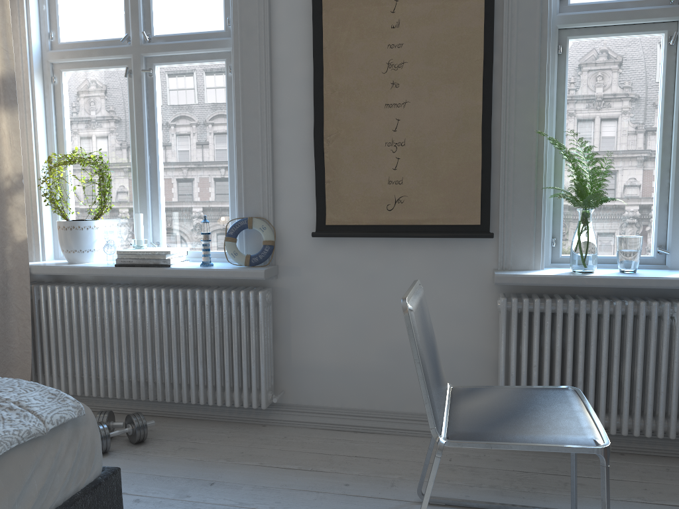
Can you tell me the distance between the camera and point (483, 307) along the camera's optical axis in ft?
8.36

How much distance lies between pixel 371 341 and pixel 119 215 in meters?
1.45

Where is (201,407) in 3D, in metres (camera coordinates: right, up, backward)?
(-0.67, -0.69, -2.86)

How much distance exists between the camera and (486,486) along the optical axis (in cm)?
216

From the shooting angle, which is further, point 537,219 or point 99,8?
point 99,8

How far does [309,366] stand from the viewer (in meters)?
2.75

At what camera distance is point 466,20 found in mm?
2396

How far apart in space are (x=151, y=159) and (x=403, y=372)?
63.3 inches

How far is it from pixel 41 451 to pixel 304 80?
1.85 metres

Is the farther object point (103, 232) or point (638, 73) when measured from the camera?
point (103, 232)

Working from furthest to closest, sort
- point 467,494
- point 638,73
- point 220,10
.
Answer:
point 220,10 > point 638,73 > point 467,494

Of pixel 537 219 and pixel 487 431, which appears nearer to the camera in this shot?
pixel 487 431

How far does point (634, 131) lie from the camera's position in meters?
2.45

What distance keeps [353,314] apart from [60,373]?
1.51 metres

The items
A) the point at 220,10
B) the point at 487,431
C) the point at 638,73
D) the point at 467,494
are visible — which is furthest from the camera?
the point at 220,10

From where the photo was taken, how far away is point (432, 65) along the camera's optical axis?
8.02 feet

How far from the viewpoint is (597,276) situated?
7.42ft

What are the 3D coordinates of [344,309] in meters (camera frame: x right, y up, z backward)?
(0.02, -0.20, -2.68)

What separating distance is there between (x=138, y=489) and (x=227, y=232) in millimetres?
1122

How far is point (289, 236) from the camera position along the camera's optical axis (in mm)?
2702

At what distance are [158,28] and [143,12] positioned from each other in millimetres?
97

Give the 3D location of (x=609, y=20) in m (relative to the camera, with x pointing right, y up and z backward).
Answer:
(1.09, 0.99, -2.38)

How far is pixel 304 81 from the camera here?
2.61 m
